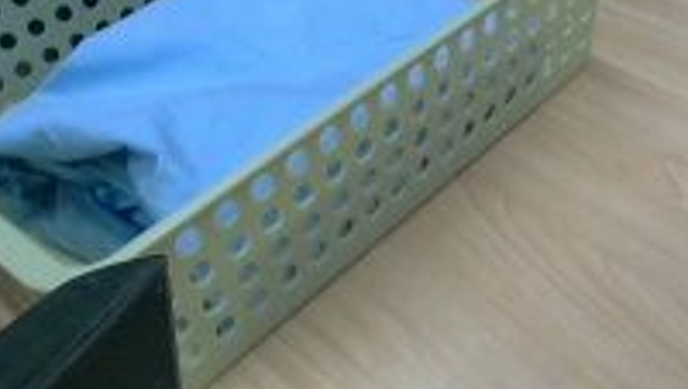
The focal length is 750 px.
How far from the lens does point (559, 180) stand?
327mm

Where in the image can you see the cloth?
(211, 84)

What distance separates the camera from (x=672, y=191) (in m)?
0.310

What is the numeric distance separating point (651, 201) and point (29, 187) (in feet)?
0.903

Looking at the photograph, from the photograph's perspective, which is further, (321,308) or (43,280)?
(321,308)

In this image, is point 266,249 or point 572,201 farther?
point 572,201

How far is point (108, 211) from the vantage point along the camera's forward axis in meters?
0.332

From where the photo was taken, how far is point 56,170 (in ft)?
1.115

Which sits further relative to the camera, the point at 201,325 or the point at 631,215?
the point at 631,215

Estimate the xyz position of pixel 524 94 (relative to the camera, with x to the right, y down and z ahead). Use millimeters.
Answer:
(85, -47, 347)

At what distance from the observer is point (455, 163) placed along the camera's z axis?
0.332 m

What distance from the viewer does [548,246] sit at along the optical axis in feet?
0.986

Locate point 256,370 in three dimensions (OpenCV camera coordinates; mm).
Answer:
(-32, 66, 284)

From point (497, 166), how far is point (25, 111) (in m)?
0.206

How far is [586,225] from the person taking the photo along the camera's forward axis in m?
0.305

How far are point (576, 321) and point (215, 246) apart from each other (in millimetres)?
134

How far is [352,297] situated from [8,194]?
0.169 metres

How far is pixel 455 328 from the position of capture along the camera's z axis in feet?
0.915
